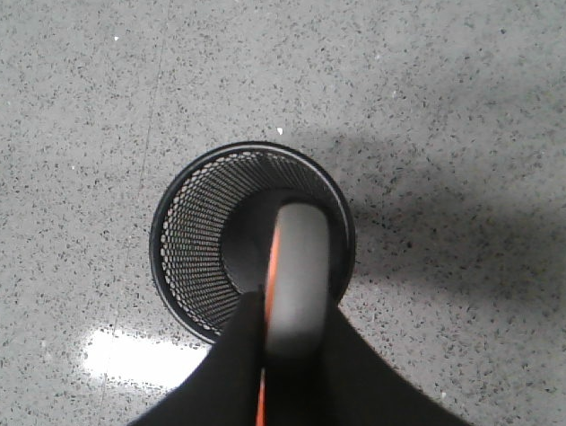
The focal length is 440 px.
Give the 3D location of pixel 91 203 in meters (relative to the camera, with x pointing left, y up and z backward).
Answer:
(0.131, 0.007, -0.303)

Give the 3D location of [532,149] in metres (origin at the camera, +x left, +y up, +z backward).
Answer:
(-0.151, 0.038, -0.266)

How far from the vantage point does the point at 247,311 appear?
0.101m

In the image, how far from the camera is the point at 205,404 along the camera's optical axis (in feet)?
0.223

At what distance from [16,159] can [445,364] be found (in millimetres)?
315

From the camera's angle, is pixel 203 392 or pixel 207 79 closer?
pixel 203 392

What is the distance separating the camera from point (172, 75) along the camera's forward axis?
0.306 meters

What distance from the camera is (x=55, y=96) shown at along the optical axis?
31.7cm

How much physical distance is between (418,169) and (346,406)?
0.751 ft

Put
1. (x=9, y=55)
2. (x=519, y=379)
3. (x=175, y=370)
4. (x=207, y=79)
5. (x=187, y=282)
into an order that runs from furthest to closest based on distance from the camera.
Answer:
(x=9, y=55) > (x=207, y=79) > (x=175, y=370) > (x=519, y=379) > (x=187, y=282)

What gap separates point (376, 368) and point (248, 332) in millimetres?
27

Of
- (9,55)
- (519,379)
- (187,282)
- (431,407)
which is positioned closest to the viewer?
(431,407)

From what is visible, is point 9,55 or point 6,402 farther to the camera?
point 9,55

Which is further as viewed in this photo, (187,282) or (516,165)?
(516,165)

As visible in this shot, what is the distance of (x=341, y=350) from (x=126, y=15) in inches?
12.31

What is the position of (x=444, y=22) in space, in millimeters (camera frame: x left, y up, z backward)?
(-104, 123, -284)

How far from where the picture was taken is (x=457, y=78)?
278mm

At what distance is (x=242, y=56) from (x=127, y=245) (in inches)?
5.90

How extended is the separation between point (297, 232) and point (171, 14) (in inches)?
10.96

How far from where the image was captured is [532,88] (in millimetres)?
271

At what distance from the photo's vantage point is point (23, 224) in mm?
308

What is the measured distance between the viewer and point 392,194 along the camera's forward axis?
0.902 feet

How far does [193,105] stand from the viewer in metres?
0.301
